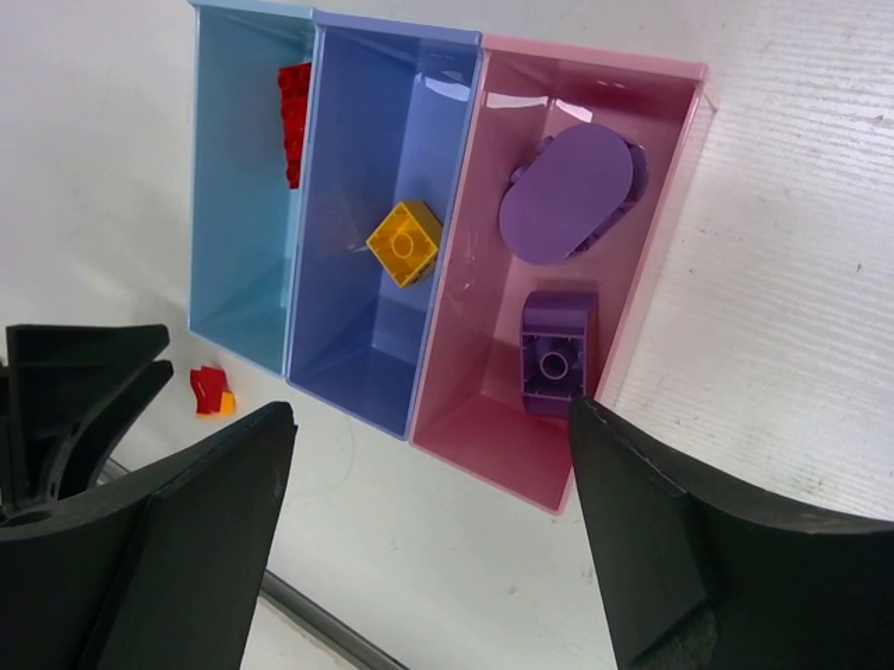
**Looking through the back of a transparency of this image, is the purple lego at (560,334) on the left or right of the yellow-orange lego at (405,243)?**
left

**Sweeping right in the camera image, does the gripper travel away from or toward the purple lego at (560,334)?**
toward

